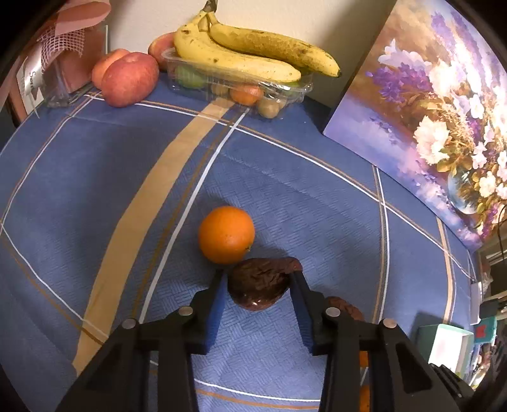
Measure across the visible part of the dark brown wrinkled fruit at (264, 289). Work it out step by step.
Actual size ≈ 3.1 cm
Endpoints: (264, 258), (265, 308)
Size in pixels = √((265 − 264)² + (308 − 258)²) = 50 px
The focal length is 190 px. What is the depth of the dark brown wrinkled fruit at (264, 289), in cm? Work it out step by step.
Depth = focal length × actual size / size in pixels = 190 × 3.1 / 50 = 11.8 cm
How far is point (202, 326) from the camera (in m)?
0.070
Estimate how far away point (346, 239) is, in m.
0.170
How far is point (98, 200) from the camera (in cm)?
12.2
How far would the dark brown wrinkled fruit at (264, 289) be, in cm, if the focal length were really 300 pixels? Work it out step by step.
Depth = focal length × actual size / size in pixels = 300 × 3.1 / 50 = 18.6 cm
